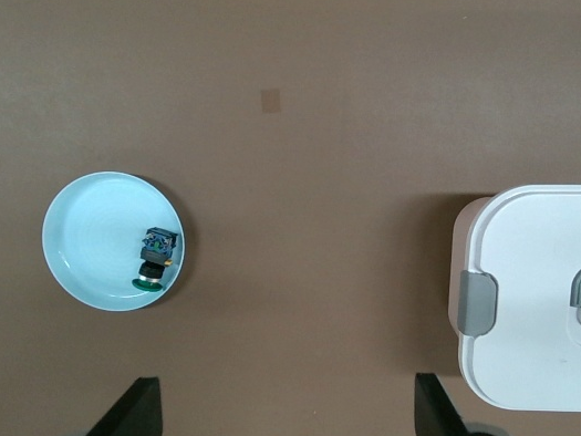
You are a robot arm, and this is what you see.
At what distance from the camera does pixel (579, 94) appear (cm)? 52.8 cm
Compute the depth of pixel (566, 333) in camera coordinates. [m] 0.416 m
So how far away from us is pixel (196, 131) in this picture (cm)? 56.5 cm
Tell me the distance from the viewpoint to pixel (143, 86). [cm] 56.2 cm
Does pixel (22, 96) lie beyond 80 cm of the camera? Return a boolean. false
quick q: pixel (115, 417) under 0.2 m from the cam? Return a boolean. true
